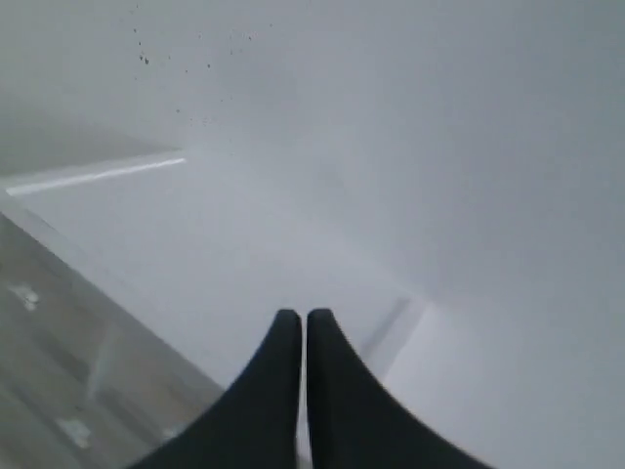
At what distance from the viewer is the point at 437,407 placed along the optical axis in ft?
1.677

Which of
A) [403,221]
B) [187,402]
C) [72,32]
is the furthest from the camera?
[72,32]

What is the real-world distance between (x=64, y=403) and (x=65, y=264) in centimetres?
12.2

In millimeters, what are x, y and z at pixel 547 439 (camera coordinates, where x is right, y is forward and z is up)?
(226, 464, -214)

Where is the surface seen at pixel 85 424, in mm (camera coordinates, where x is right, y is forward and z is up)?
(-175, 377, -163)

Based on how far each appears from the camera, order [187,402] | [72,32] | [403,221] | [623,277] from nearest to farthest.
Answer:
1. [187,402]
2. [623,277]
3. [403,221]
4. [72,32]

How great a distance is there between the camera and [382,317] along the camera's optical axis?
0.456 m

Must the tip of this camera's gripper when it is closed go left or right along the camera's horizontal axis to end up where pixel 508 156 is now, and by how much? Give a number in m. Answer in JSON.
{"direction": "right", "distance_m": 0.173}

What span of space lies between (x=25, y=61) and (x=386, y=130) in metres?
0.551

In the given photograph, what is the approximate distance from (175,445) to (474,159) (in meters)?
0.417

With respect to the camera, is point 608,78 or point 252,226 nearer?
point 608,78

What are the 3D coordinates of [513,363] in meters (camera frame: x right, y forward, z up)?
(0.193, 0.463, -0.142)

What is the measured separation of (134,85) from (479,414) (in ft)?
1.817

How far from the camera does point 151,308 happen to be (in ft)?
1.119

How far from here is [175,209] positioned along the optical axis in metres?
0.483

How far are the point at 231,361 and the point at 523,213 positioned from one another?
280 millimetres

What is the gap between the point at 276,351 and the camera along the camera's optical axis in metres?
0.093

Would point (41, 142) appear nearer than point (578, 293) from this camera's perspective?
No

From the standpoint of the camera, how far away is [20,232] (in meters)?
0.361

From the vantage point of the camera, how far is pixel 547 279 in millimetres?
432

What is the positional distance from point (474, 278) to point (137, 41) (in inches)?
18.97

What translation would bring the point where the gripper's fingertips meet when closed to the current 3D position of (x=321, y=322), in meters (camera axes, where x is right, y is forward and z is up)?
(0.003, -0.014, 0.008)

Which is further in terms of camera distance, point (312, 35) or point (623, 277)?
point (312, 35)

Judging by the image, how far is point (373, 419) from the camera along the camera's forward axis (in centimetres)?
7.1

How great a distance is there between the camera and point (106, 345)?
0.341 metres

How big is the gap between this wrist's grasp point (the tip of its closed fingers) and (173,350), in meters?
0.221

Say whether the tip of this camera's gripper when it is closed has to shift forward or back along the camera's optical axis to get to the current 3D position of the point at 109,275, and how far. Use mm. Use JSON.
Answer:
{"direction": "forward", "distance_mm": 232}
